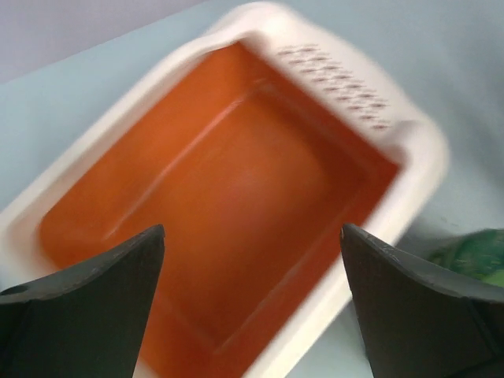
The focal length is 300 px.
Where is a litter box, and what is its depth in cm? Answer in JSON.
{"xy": [264, 137], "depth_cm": 41.5}
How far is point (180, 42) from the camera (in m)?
0.45
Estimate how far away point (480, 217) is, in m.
0.40
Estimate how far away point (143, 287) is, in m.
0.12
